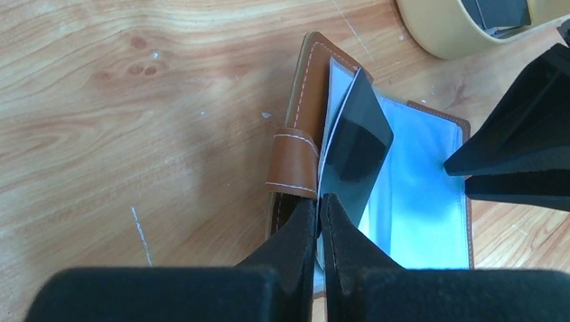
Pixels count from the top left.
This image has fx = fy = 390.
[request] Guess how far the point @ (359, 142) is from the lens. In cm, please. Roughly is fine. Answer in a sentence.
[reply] The camera is 17 centimetres from the point @ (359, 142).
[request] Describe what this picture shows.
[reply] Black gripper fingers reach over an open brown wallet-like case with a light blue interior and a dark card-like piece standing up in it, with a tan container at the top right.
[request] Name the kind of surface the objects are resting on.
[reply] They are resting on a light brown surface with a wood grain.
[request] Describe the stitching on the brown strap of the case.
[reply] Light-coloured stitching runs along the edges of the brown strap.
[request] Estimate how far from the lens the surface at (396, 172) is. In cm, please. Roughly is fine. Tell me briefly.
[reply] Roughly 20 centimetres from the viewpoint.
